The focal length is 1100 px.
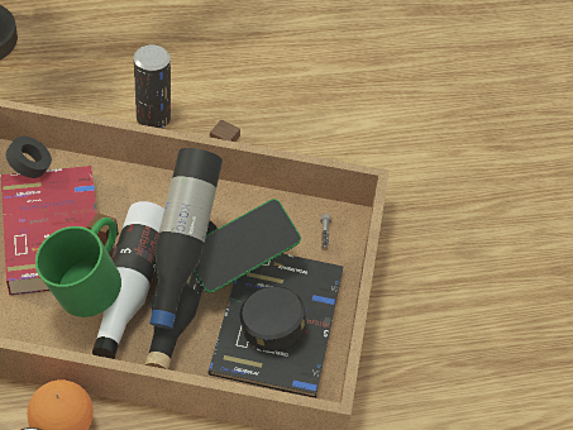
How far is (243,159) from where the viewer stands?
1588mm

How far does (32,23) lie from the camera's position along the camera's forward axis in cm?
181.4

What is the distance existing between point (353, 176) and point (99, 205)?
0.368 meters

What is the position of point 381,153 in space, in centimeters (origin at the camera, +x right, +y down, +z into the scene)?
(14.6, -9.4, 169.0)

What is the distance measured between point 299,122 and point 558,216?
42.1cm

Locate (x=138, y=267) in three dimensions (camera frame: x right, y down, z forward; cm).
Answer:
(-19.5, 6.9, 145.1)

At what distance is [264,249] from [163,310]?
0.168 meters

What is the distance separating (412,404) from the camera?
142.1cm

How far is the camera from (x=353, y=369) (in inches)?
53.53

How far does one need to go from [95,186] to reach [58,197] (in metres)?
0.076

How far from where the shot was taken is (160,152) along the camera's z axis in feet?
5.273

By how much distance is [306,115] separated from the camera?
172.9cm

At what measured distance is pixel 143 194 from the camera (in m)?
1.602

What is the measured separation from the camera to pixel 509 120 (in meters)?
1.755
